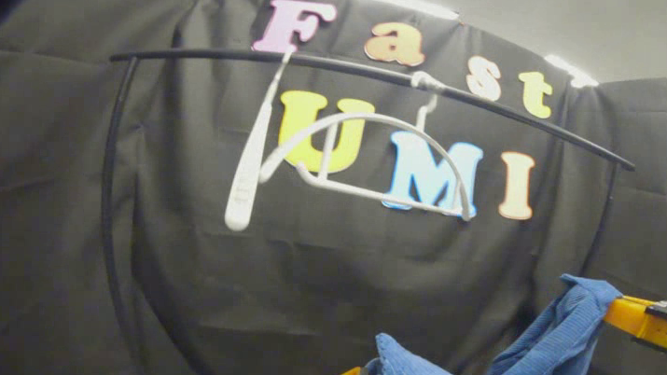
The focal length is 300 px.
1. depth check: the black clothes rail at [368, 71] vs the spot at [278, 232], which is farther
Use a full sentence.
Of the black clothes rail at [368, 71] and the spot at [278, 232], the one sitting further away is the spot at [278, 232].
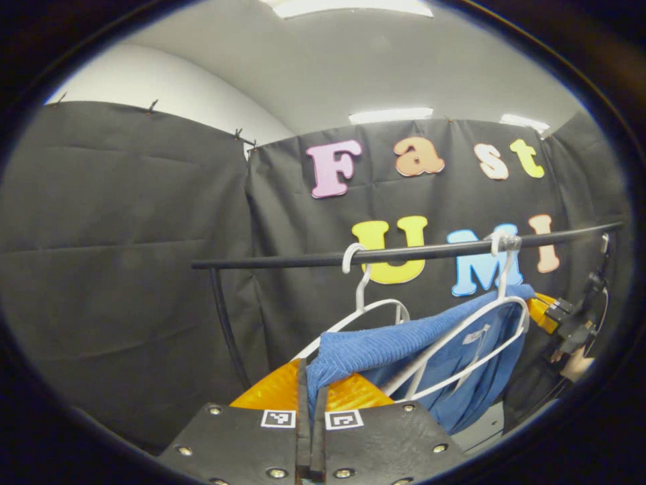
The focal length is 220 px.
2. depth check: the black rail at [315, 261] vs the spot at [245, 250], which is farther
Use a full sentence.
Of the black rail at [315, 261] and the spot at [245, 250], the one sitting further away is the spot at [245, 250].
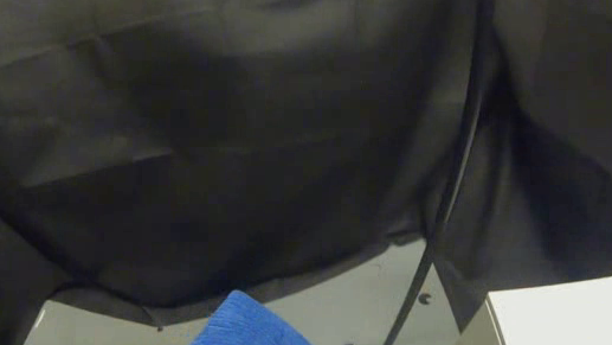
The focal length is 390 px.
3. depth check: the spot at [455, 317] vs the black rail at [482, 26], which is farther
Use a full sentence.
Of the spot at [455, 317] and the black rail at [482, 26], the one sitting further away is the spot at [455, 317].
